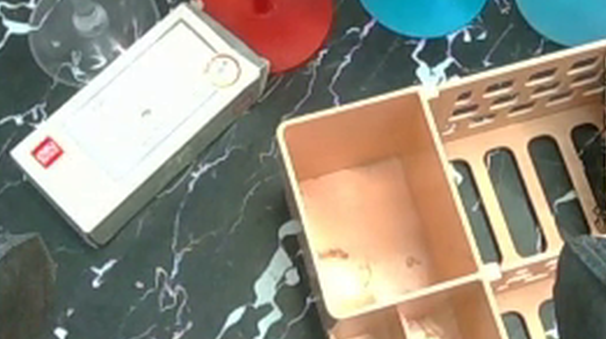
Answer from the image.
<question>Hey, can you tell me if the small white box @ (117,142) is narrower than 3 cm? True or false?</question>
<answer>false</answer>
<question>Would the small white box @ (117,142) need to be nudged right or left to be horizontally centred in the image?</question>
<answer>right</answer>
